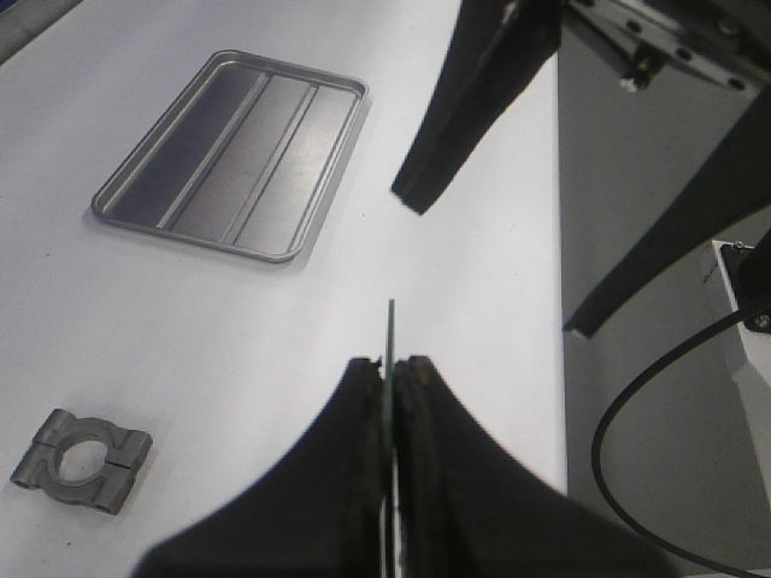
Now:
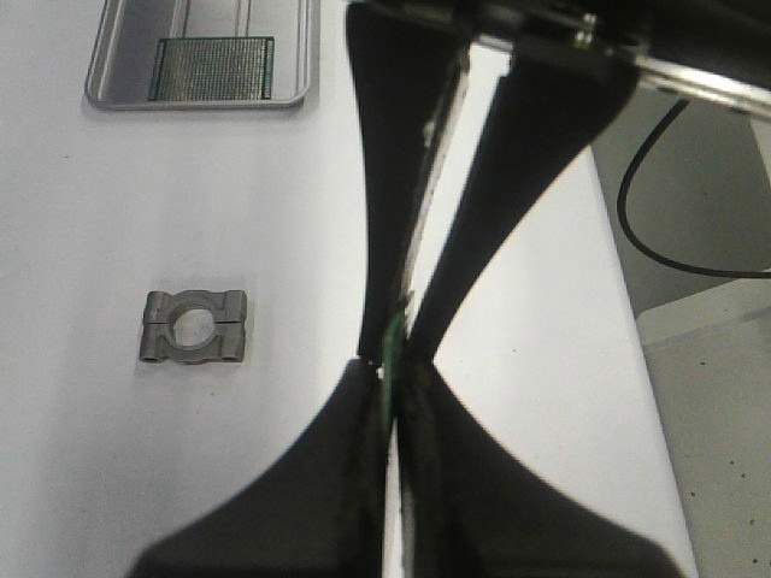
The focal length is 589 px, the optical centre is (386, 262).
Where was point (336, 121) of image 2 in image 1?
[316, 286]
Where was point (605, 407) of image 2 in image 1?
out of view
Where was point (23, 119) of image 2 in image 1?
[26, 213]
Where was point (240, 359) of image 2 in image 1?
[114, 511]
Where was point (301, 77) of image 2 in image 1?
[298, 238]
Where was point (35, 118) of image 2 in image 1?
[37, 214]
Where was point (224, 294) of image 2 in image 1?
[129, 432]
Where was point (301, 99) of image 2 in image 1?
[290, 257]
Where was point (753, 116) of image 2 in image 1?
moved
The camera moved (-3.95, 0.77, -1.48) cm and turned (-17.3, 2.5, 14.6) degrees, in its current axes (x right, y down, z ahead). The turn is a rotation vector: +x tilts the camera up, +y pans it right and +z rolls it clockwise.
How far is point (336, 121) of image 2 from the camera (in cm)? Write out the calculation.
In image 1: (316, 286)
Lens distortion: small
With the camera's turn undone = (316, 286) rotated by (17.3, -2.5, -14.6) degrees = (273, 127)
Parallax in x = 273 − 336 = -63 px
Pixels from centre = 273 − 386 = -113 px
Depth = (focal length × move right − pixels from centre × move ahead) ÷ parallax = (589 × (-3.95) − (-113) × (-1.48)) ÷ (-63) = (-2326.55 − 167.24) ÷ (-63) = -2493.79 ÷ (-63) = 39.6 cm
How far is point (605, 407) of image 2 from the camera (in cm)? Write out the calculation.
In image 1: out of view, so can't triangulate
Depth ≈ 31.2 cm
